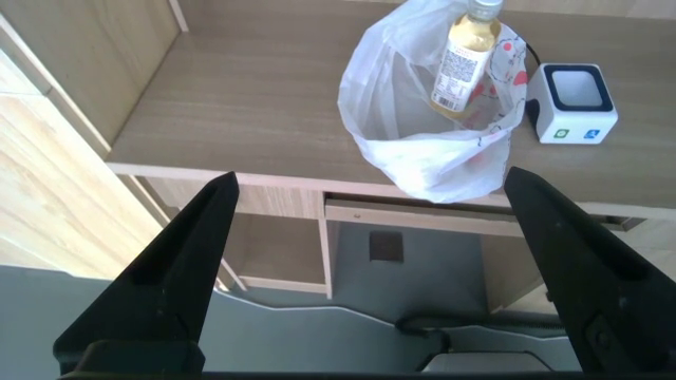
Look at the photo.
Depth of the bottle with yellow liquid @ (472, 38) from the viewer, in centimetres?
Its depth is about 44.5 cm.
